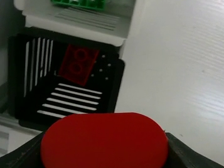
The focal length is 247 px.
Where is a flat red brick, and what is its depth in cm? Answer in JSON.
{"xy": [79, 62], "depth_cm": 26.4}
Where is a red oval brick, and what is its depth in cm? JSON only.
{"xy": [103, 147], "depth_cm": 11.6}
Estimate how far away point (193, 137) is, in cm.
32.0
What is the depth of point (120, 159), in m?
0.114
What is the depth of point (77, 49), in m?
0.257
